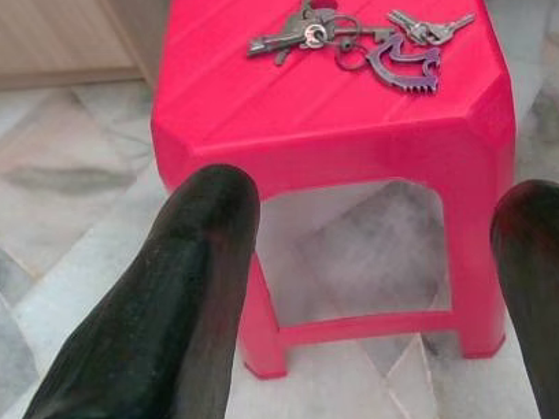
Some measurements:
How much distance separates the camera from the surface at column 325, row 159? In meters, please. A rough figure will do. Answer in a sentence.
=> From where the picture was taken, the surface at column 325, row 159 is about 0.39 metres away.
camera to the surface at column 108, row 237 distance pls
In meters, please. A rough figure will do. Answer in a sentence.
=> Along the camera's viewing axis, the surface at column 108, row 237 is 0.94 metres out.
How much extra distance from the camera does the surface at column 7, row 67 have compared with the surface at column 245, row 185? In meters, please. A rough figure will do. Answer in a sentence.
=> The depth gap between the surface at column 245, row 185 and the farther surface at column 7, row 67 is 0.95 metres.
distance from camera to the surface at column 417, row 396? In meters, please. A rough figure will do. Answer in a sentence.
=> From the look of it, the surface at column 417, row 396 is 0.70 metres from the camera.
Work out how far the surface at column 129, row 154 is from the camera's viewpoint. In meters, please. A rough figure will do. Answer in a sentence.
=> Looking through the camera, the surface at column 129, row 154 is about 1.02 metres away.
What is the distance between the camera and the surface at column 541, row 149? In meters, please. A rough figure will do. Answer in a sentence.
=> Looking through the camera, the surface at column 541, row 149 is about 0.85 metres away.
Using depth, how far is the surface at column 129, row 154 from the surface at column 245, row 185? In meters, please. A rough figure will do. Answer in a sentence.
=> Going straight from the surface at column 129, row 154 to the surface at column 245, row 185 covers 0.95 metres.
